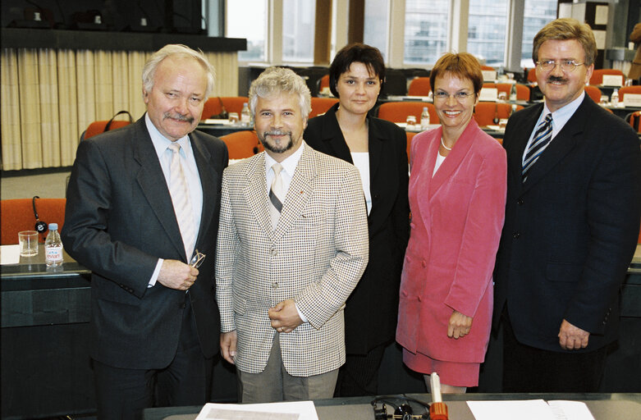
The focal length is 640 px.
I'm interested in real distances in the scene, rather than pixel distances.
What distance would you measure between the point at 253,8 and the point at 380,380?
11.4 m

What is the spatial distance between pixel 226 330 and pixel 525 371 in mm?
1155

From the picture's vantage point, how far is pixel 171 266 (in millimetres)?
2025

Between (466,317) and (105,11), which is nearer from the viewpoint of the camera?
(466,317)

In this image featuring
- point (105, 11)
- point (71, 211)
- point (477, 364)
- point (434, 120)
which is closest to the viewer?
point (71, 211)

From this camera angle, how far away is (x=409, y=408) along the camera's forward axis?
164cm

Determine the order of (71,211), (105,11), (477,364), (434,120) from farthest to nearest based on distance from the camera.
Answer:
(105,11)
(434,120)
(477,364)
(71,211)

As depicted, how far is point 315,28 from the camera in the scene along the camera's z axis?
1389 centimetres

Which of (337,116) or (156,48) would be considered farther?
(156,48)

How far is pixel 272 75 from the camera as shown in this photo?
2131 mm

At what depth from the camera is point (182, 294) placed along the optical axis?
86.3 inches

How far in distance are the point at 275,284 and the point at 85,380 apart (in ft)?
4.26

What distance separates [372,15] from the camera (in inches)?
588

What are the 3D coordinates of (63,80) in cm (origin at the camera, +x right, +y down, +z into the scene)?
(-328, -165, 815)

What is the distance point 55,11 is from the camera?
30.8 ft

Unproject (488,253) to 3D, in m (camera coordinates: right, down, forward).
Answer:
(0.61, 0.16, 2.33)

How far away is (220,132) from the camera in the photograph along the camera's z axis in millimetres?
7047

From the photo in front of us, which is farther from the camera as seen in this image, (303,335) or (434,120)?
(434,120)

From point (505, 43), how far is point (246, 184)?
1595 centimetres

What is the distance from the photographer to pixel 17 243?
3.10m

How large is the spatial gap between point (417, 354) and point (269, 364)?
0.67 metres

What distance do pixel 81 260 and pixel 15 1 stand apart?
8.22 metres

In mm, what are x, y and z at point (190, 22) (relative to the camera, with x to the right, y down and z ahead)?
(-2134, -3086, 10516)
